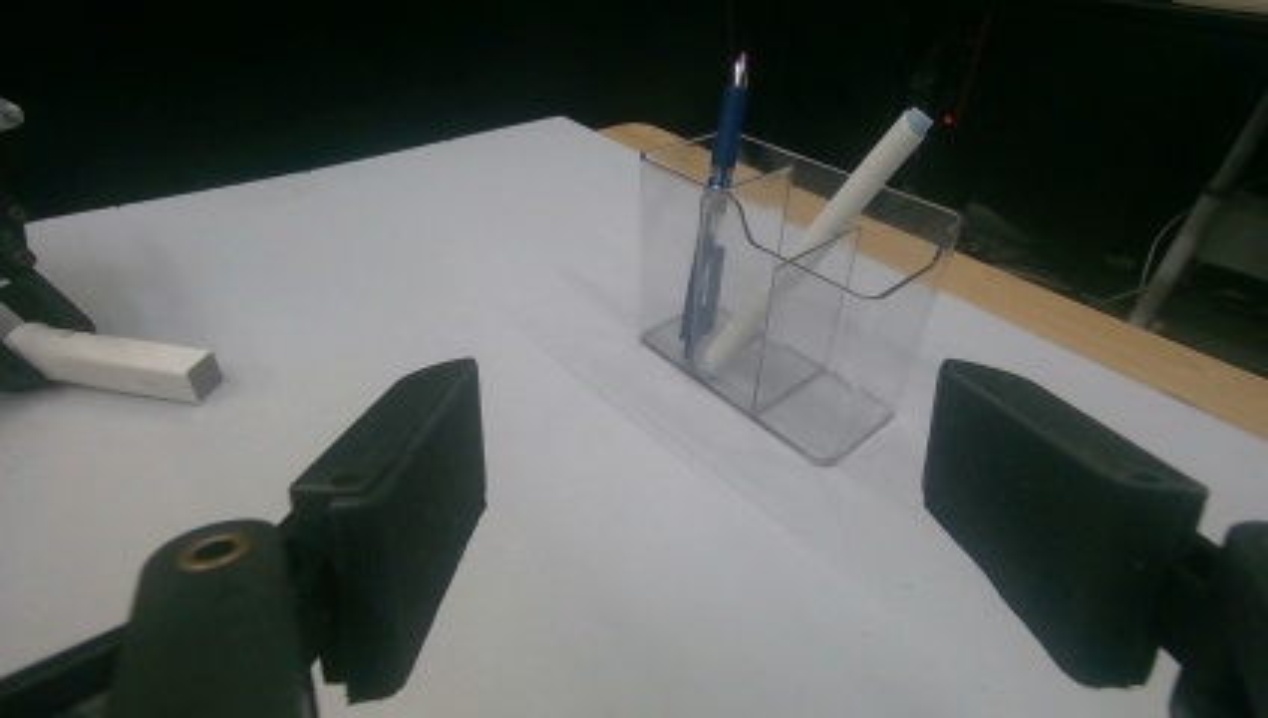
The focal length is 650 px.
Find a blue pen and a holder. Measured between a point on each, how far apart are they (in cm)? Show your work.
Blue pen: at (710, 255), depth: about 28.0 cm
Holder: at (826, 309), depth: about 24.1 cm
Offset across the image: about 4.7 cm
Depth offset = 28.0 - 24.1 = 3.9 cm
Total distance = sqrt(offset across the image^2 + depth offset^2) = sqrt(4.7^2 + 3.9^2) = 6.1 cm
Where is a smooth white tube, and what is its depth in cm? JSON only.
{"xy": [832, 222], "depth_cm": 27.3}
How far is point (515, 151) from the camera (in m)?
0.578
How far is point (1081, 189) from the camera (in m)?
1.627
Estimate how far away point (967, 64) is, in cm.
178.6
